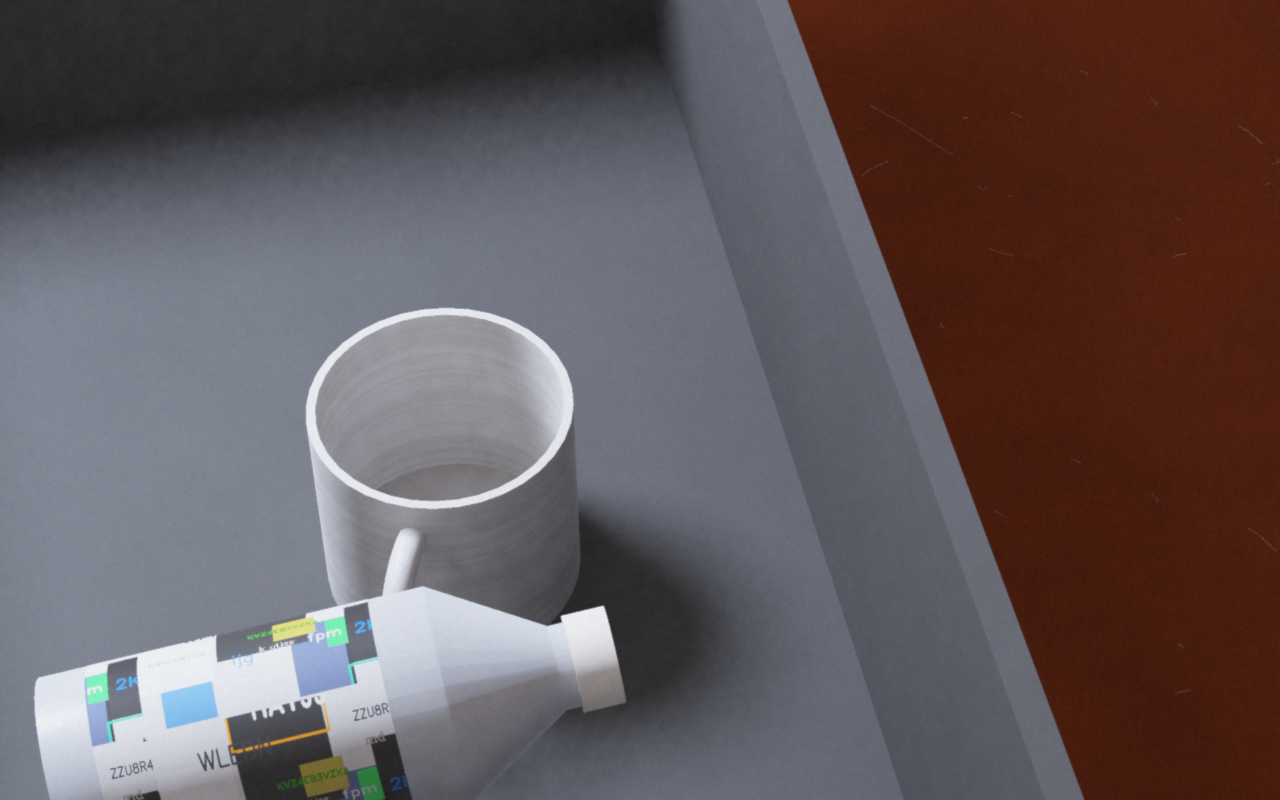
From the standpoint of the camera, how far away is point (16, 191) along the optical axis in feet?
4.19

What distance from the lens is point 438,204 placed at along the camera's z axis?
4.162ft

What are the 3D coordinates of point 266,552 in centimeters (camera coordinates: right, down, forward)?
(-13.5, 5.5, 115.2)

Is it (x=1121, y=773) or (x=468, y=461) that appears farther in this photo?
(x=468, y=461)

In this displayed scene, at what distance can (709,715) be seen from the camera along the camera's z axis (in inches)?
43.34

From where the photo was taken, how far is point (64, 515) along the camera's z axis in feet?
3.82

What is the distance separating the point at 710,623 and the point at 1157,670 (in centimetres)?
15.7

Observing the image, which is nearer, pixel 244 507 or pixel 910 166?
pixel 244 507

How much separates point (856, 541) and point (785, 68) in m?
0.16

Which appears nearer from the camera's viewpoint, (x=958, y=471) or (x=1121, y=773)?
(x=958, y=471)

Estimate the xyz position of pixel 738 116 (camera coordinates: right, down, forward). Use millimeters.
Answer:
(36, -104, 1169)

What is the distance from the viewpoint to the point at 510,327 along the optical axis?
1109 millimetres

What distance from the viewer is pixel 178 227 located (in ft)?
4.14

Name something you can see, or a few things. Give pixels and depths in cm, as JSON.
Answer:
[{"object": "bottle", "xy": [326, 705], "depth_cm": 93.2}]

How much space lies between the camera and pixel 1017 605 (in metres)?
1.13

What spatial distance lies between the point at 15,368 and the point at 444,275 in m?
0.17

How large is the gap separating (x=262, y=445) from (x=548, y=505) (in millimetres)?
151

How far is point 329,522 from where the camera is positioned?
109.5cm
